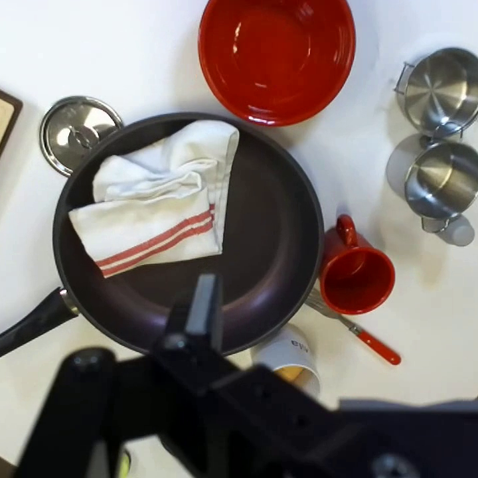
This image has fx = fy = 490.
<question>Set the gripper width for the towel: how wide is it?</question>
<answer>approximately 18.2 cm</answer>
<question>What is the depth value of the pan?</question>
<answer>approximately 62.7 cm</answer>
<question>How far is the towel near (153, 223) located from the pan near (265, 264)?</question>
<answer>approximately 15.5 cm</answer>
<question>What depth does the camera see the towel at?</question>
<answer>approximately 55.7 cm</answer>
